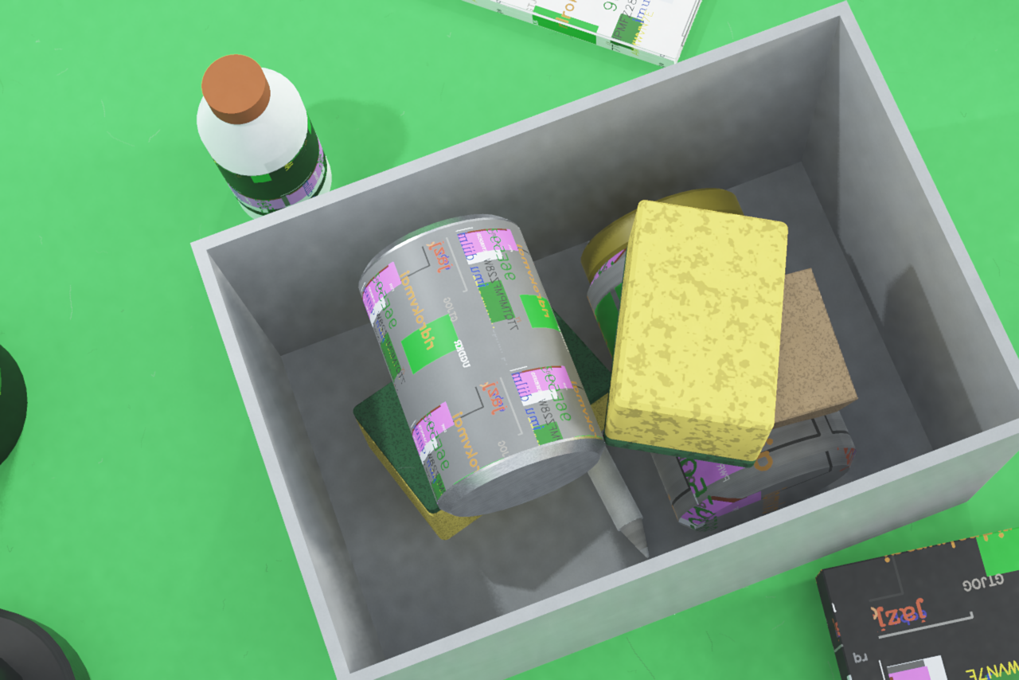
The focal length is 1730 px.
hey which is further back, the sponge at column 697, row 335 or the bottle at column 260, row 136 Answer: bottle
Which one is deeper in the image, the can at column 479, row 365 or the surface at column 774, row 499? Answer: surface at column 774, row 499
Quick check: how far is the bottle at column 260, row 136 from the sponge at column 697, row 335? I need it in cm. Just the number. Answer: 24.7
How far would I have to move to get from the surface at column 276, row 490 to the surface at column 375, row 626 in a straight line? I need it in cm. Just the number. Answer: 17.2
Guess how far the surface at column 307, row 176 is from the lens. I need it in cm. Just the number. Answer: 87.6
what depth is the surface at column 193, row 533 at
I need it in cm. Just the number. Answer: 87.3
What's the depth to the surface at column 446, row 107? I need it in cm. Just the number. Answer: 92.9
